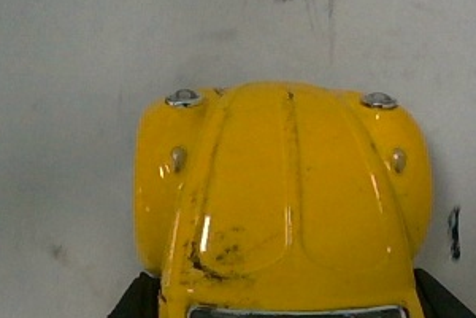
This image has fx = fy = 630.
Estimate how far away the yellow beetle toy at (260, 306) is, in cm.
8.5
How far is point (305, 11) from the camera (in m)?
0.120
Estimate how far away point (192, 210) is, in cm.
8.7
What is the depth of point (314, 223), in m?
0.086
